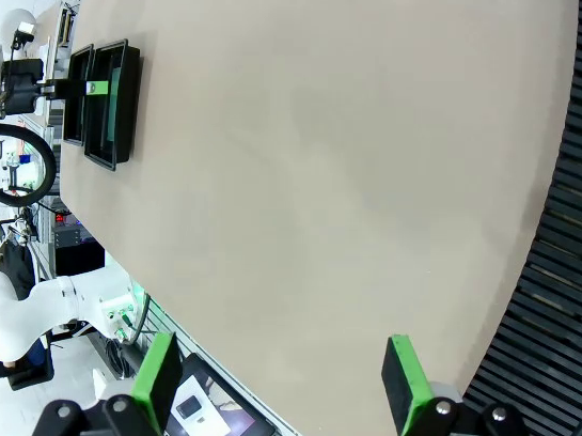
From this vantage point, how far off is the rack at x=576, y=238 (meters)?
0.172 meters.
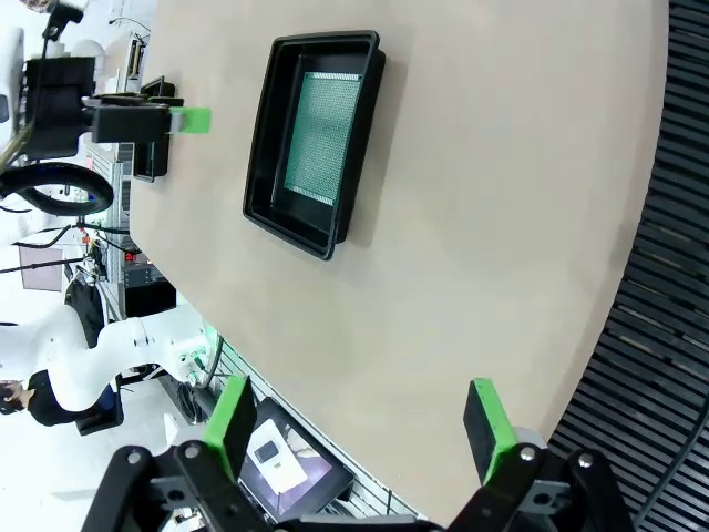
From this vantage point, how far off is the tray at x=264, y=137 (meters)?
0.375 meters.
